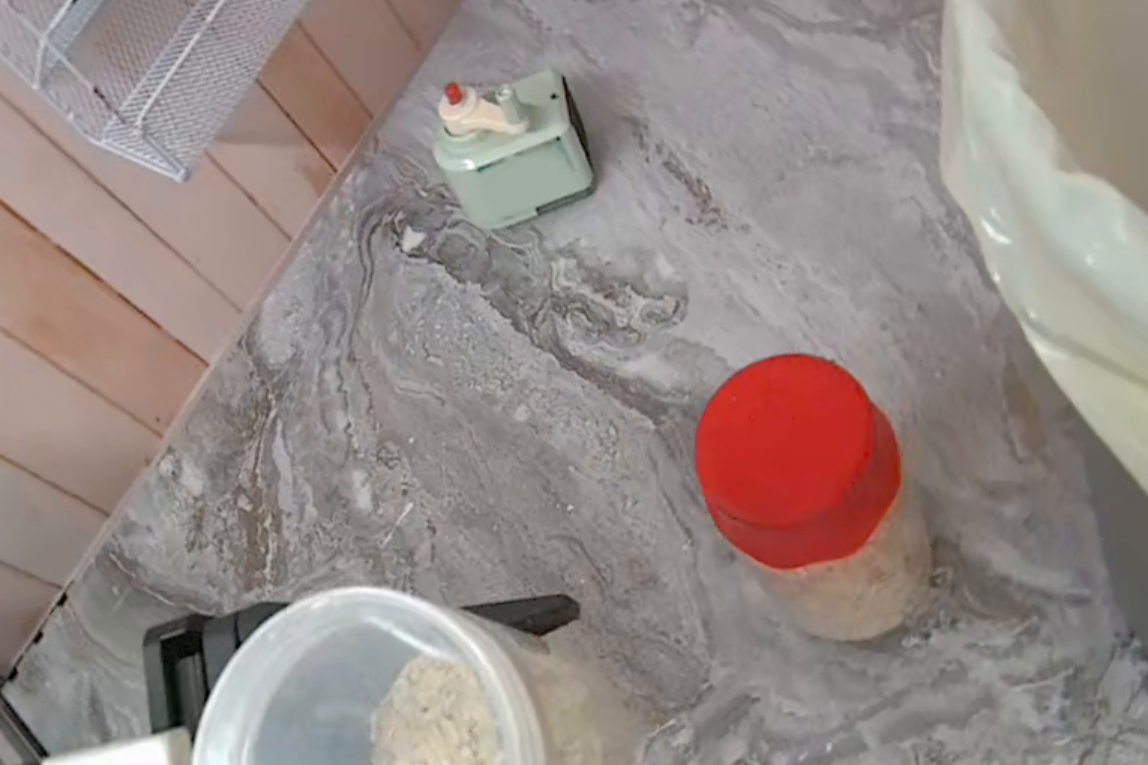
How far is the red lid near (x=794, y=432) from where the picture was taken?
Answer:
0.357m
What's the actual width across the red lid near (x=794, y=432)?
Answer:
0.068m
